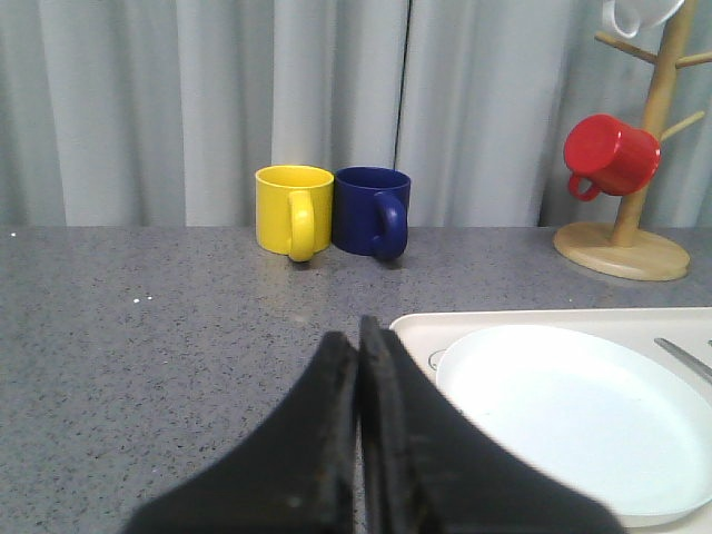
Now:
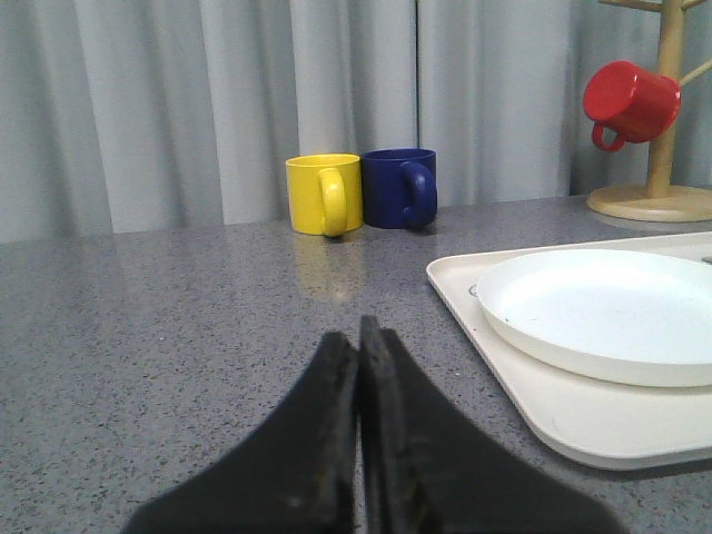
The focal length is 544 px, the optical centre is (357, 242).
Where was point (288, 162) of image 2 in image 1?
[258, 176]
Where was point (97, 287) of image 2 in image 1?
[44, 309]
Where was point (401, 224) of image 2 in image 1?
[368, 250]
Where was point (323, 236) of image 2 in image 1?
[287, 258]
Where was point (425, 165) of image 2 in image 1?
[399, 198]
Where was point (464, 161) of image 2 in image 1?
[439, 183]
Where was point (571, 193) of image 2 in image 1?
[540, 223]
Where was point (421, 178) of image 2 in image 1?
[393, 213]
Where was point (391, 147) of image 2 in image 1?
[366, 164]
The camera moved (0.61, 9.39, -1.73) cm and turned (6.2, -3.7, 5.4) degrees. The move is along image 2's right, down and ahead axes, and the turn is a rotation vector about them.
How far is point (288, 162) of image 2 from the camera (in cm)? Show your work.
In image 1: (258, 176)
Lens distortion: small
Without the rotation = (258, 176) rotated by (-6.2, 3.7, -5.4) degrees = (292, 243)
Disparity in y = 243 - 162 = 81 px
Pixels from centre = 243 - 242 = 1 px
Depth = (focal length × move down - pixels from centre × move ahead) / disparity = (544 × 9.39 - 1 × (-1.73)) / 81 = (5108.16 - (-1.73)) / 81 = 5109.89 / 81 = 63.1 cm
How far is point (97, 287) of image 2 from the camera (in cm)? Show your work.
In image 1: (44, 309)
Lens distortion: small
Without the rotation = (44, 309) rotated by (-6.2, 3.7, -5.4) degrees = (93, 394)
Disparity in y = 394 - 287 = 107 px
Pixels from centre = 394 - 242 = 152 px
Depth = (focal length × move down - pixels from centre × move ahead) / disparity = (544 × 9.39 - 152 × (-1.73)) / 107 = (5108.16 - (-262.96)) / 107 = 5371.12 / 107 = 50.2 cm
